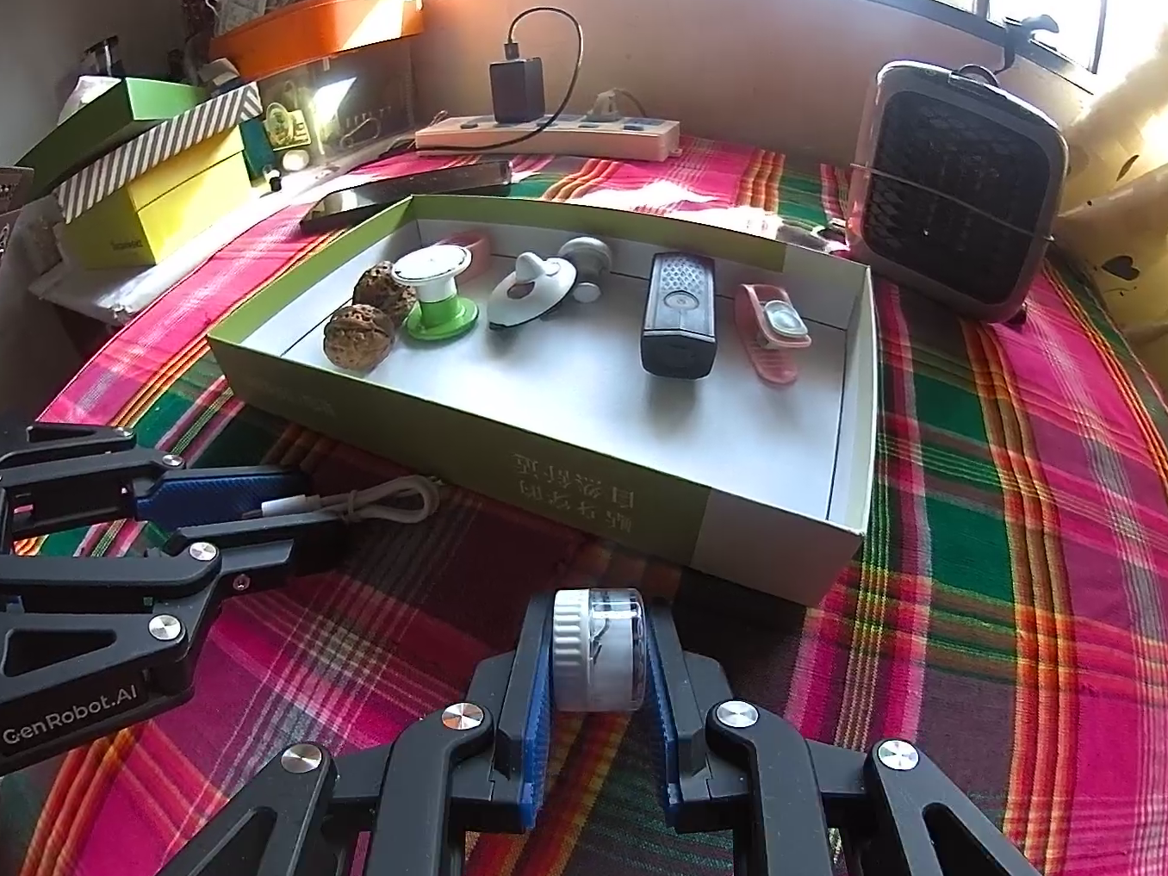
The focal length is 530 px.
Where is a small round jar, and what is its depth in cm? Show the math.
Position in the image: (599, 648)
Edges: (551, 651), (647, 651)
Apparent size = 647 − 551 = 96 px
Actual size ≈ 1.9 cm
Distance from the camera = focal length × actual size ÷ apparent size = 530 × 1.9 ÷ 96 = 10.5 cm
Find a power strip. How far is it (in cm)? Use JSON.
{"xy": [546, 137], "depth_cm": 39.6}
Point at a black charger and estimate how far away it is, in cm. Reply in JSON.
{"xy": [516, 88], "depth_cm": 38.5}
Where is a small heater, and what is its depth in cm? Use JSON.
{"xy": [955, 186], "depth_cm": 18.8}
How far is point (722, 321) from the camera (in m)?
0.216
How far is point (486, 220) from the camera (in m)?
0.247
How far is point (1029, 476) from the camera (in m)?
0.162
